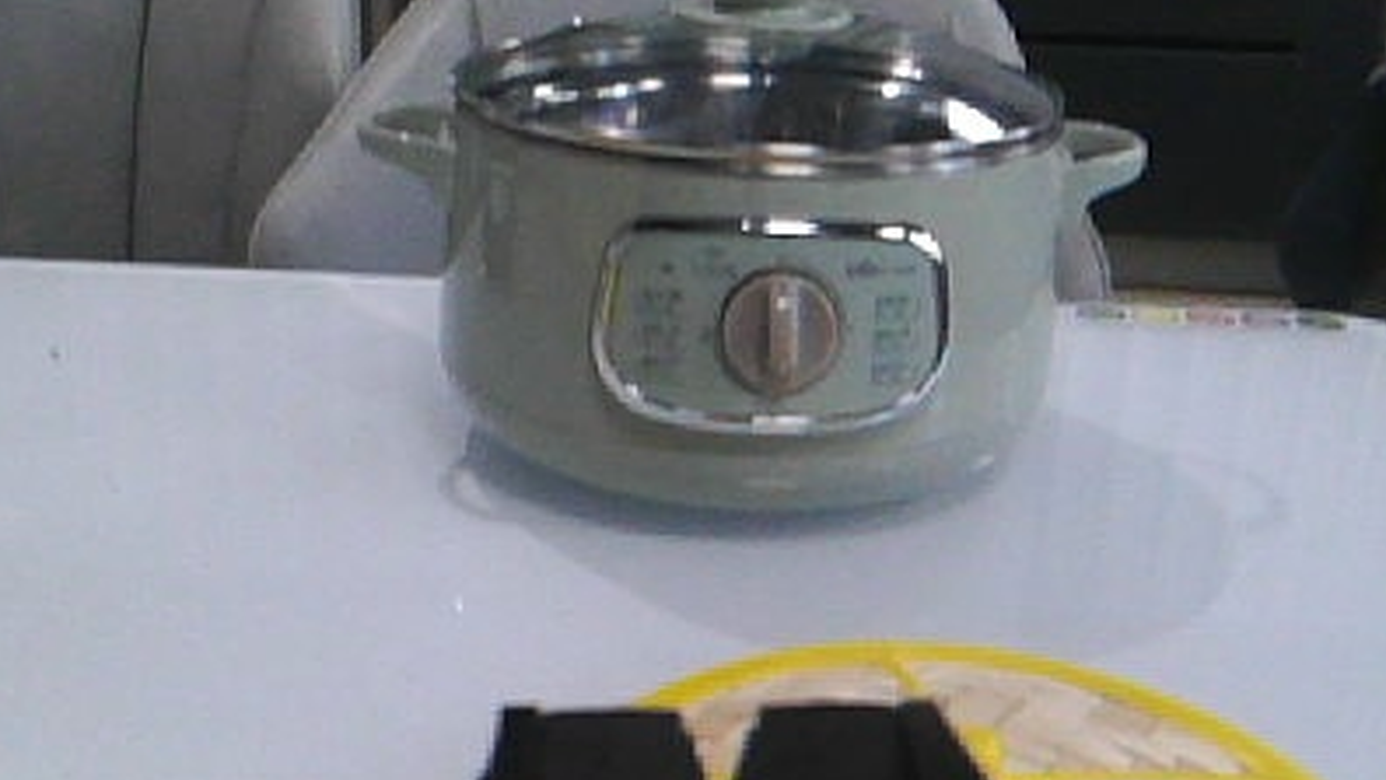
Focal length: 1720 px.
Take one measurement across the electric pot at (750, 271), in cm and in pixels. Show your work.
True size: about 18.7 cm
Opposite edges: (750, 13), (764, 510)
Size in pixels = sqrt((764 - 750)^2 + (510 - 13)^2) = 497 px
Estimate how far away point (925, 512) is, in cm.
65.4
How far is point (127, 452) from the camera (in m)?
0.673
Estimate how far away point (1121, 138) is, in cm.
69.5
